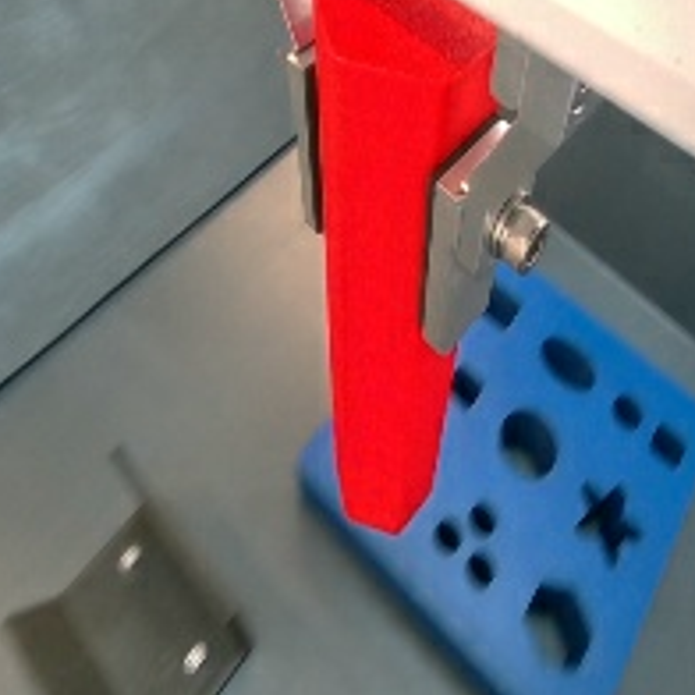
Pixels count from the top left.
From the camera's point of view, is the board at (579, 494) more than 760 millimeters away? Format: JSON
=> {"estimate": false}
I'd like the distance from the camera to the surface at (140, 65). I need it in mm. Format: JSON
=> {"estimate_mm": 519}
At which pixel can you see the peg, and how far away, in mm? Format: JSON
=> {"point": [391, 264], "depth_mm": 133}
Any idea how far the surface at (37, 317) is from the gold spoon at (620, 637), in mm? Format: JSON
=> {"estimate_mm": null}
